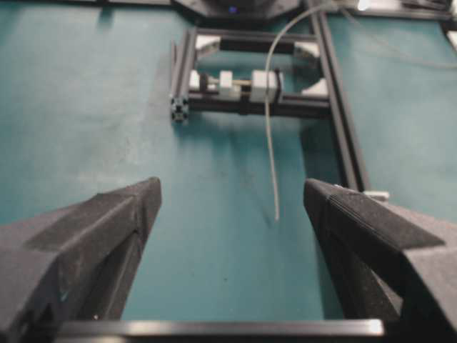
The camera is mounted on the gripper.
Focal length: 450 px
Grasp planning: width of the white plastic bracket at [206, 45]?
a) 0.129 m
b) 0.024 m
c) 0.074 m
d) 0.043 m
b
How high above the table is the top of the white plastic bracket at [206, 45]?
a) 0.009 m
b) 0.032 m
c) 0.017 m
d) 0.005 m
b
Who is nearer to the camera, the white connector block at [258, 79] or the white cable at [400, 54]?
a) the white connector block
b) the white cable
a
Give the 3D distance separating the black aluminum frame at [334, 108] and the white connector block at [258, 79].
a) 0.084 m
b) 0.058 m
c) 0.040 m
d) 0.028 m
a
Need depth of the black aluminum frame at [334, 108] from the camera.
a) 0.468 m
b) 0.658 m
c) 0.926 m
a
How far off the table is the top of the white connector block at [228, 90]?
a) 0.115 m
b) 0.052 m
b
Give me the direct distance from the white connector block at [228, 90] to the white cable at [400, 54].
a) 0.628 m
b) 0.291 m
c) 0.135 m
b
